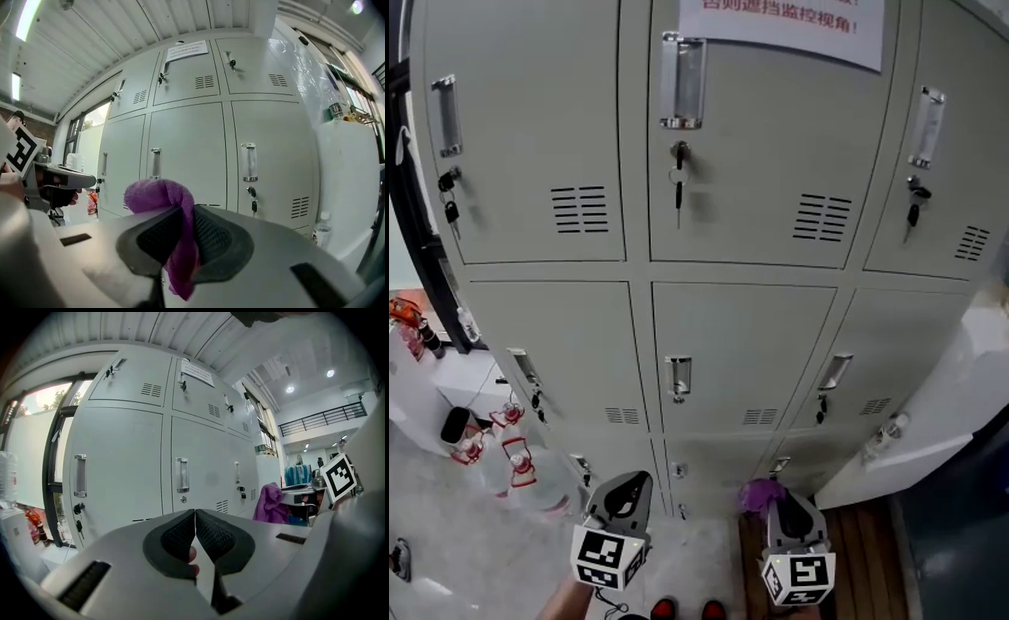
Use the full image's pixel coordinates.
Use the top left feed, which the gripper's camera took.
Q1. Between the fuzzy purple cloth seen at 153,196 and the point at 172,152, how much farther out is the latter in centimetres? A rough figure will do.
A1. 21

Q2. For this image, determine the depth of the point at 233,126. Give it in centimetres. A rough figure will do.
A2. 28

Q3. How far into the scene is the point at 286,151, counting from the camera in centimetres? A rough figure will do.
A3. 24

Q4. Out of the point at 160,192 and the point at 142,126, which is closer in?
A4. point at 160,192

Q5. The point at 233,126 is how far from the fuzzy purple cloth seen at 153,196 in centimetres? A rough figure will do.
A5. 27

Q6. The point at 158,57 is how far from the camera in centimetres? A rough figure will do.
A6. 40

